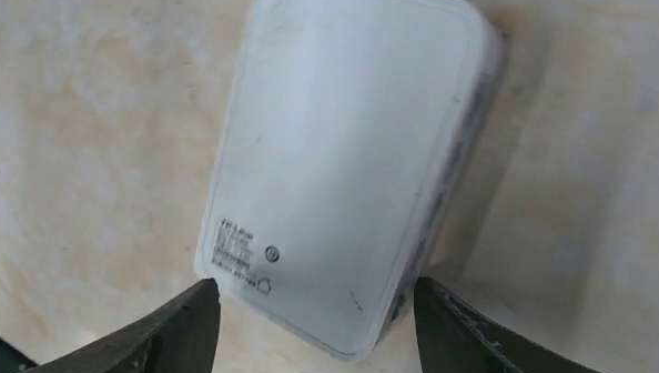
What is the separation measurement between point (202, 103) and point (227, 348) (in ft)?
0.318

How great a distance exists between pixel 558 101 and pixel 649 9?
28 mm

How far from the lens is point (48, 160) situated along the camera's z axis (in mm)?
231

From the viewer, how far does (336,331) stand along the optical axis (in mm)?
138

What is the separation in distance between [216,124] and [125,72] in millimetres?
51

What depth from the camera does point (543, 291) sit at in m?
0.133

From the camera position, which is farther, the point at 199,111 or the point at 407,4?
the point at 199,111

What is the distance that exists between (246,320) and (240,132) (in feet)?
0.255

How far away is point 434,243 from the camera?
0.145 m

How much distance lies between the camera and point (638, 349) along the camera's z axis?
0.123 meters

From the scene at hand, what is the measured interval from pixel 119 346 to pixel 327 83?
0.082 m

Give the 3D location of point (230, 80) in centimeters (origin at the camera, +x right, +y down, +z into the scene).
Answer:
(-3.5, -3.8, 17.5)

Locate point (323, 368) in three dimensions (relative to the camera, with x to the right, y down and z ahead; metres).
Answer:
(-0.002, 0.066, 0.170)

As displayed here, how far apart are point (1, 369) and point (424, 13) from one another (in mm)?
305

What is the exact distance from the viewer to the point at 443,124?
11.8 cm

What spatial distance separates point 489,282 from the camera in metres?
0.139

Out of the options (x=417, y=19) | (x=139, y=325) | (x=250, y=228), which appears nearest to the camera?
(x=139, y=325)

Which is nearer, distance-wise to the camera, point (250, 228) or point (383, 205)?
point (383, 205)

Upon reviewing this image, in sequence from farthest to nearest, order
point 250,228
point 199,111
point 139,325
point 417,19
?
point 199,111 → point 250,228 → point 417,19 → point 139,325

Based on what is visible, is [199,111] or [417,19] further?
[199,111]

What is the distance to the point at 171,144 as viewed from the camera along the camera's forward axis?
0.192m

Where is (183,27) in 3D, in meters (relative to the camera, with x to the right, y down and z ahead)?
(-0.054, -0.059, 0.182)

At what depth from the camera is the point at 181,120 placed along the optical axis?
0.188m
